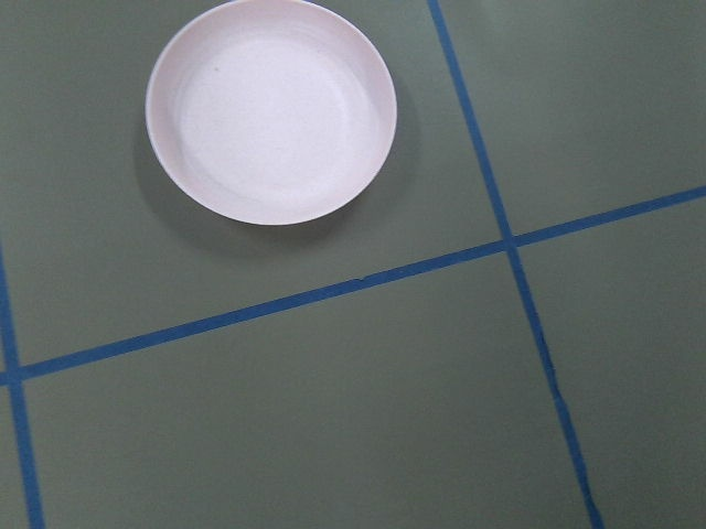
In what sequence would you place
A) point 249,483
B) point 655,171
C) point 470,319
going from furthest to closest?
point 655,171, point 470,319, point 249,483

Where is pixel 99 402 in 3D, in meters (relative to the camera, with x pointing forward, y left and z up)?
(0.396, 0.196, -0.106)

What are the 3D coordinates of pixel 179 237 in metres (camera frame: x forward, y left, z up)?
(0.425, 0.144, 0.024)

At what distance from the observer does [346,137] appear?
0.450m

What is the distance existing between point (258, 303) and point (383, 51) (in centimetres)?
25.9

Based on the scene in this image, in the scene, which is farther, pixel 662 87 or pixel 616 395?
pixel 662 87

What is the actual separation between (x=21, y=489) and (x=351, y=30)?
0.452 metres

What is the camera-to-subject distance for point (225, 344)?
16.31 inches

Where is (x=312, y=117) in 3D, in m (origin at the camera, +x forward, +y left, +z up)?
(0.451, 0.036, 0.132)

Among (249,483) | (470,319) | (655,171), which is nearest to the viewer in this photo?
(249,483)

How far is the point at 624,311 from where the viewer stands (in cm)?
45.7

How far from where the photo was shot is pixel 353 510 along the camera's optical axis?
15.86 inches

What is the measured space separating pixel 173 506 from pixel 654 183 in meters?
0.504

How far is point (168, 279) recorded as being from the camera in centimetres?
41.8

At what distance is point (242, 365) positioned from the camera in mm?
413

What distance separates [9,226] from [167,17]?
0.226 metres

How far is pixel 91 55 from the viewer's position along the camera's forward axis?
44.4 cm

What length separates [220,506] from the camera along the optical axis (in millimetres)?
393

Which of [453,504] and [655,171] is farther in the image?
[655,171]

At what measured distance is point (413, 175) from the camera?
456mm

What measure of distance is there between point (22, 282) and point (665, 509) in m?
0.562

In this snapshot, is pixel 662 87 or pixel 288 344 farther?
pixel 662 87

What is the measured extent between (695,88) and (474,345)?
34.5cm
